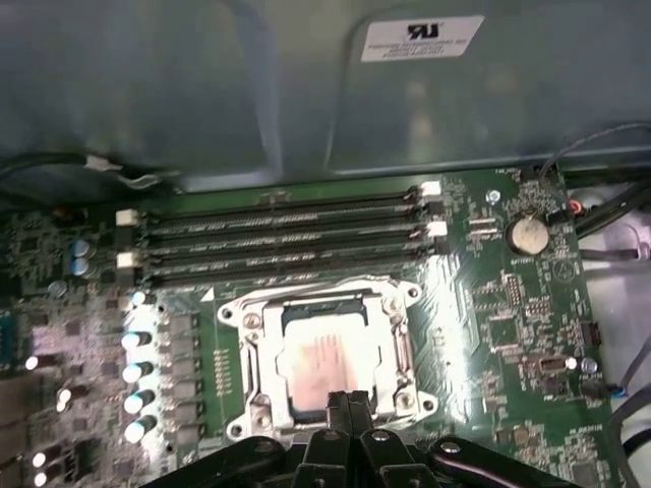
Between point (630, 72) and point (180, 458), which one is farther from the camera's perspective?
point (180, 458)

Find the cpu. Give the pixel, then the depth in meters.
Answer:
(322,357), 0.194 meters

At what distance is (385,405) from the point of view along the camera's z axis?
0.194m

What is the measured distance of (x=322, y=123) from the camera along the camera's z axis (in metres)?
0.155

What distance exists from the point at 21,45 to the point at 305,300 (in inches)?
5.64

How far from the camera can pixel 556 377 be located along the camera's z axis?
0.207m

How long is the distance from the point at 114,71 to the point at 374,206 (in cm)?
13.5

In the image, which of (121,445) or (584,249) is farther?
(584,249)

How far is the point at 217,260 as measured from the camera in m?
0.206

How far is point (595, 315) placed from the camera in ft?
0.753

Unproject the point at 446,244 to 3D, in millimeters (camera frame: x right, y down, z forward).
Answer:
(60, -2, 198)

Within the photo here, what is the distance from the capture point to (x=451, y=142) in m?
0.187

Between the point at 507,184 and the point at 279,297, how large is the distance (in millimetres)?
140

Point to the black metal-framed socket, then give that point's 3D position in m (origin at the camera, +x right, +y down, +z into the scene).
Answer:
[235, 315], at (-0.044, 0.033, 0.201)

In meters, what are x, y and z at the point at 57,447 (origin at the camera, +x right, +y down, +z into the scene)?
(-0.123, 0.092, 0.184)

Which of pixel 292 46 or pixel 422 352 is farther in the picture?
pixel 422 352

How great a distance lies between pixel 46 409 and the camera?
0.190 m

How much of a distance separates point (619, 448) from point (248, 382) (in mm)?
186

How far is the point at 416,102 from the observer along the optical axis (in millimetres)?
144
